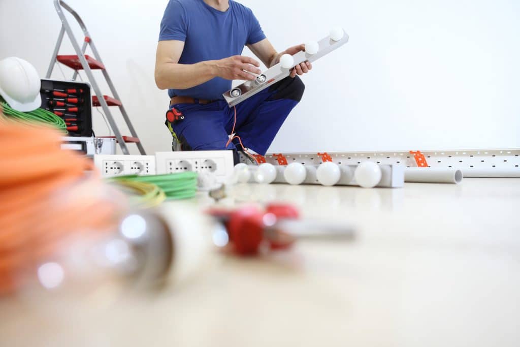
| the white pvc pipe at 433,175 aperture needed | 4.1 centimetres |
| breadth of the blurred red-handled tool at 274,228 | 4.7 centimetres |
| deeper object, the white pvc pipe at 433,175 vs the red electrical wire at 237,136 | the red electrical wire |
